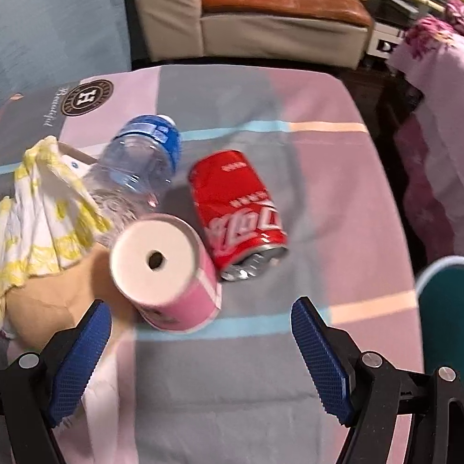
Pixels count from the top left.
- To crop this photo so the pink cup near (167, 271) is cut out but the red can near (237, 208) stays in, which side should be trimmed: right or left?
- left
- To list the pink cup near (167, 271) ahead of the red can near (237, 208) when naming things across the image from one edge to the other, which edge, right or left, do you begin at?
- left
